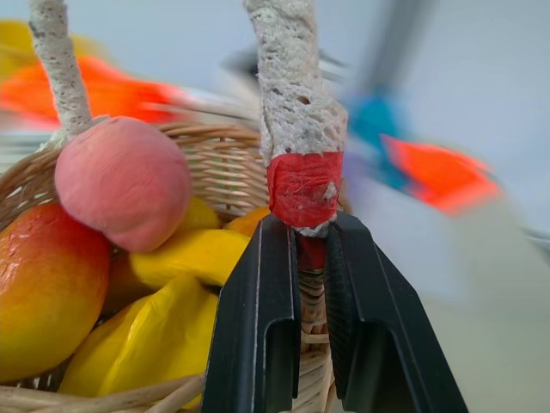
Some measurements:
quick check: point <101, 202> or the red tape seen at <301, 187> closer to cam? the red tape seen at <301, 187>
Looking at this photo, would you say point <25, 328> is nearer to the camera than point <386, 290>? True or false? false
How far away does the orange-red mango seen at <44, 284> sit from the point where this was shot? A rough figure will do. roughly 140 millimetres
Work out how far point <361, 277> is from the camera's viewpoint. A rough figure will do. roughly 66 millimetres
What is the range offset of point <237, 205> behind point <389, 268>? A rough figure will do. roughly 198 millimetres
what depth is point <47, 370> at
A rough figure will do. roughly 148 millimetres
